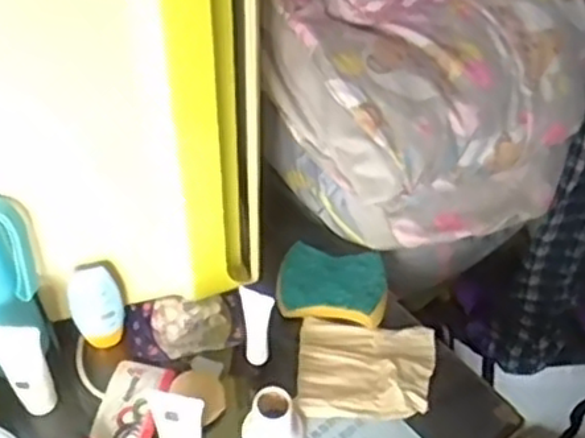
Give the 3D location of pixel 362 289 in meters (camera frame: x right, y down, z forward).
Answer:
(0.067, 0.067, 0.786)

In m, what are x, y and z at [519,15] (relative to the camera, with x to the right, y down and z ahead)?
(0.182, -0.164, 0.661)

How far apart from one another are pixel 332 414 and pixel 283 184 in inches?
10.23

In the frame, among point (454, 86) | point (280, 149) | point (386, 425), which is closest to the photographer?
point (454, 86)

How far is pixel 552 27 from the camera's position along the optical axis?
26.46 inches

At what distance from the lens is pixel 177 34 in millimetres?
532

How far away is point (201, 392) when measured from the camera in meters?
0.746

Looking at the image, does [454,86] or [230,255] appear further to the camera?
[230,255]

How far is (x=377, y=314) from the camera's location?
785 mm

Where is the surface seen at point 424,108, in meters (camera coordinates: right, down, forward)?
(0.098, -0.082, 0.609)

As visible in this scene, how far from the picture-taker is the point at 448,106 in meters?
0.613

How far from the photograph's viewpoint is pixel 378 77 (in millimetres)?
611

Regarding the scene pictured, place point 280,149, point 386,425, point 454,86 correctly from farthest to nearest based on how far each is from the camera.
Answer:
point 280,149
point 386,425
point 454,86

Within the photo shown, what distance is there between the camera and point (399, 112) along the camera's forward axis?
0.600m

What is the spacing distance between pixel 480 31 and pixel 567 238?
24.2 centimetres

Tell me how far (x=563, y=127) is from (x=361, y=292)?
24.0cm

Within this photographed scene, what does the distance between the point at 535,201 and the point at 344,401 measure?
255mm

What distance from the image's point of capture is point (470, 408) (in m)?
0.742

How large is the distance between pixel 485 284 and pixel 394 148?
103.9 cm

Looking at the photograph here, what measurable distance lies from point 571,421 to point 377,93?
0.965 metres

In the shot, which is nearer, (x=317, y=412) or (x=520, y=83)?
(x=520, y=83)

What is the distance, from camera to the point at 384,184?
0.606 meters

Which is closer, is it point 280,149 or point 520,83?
point 520,83
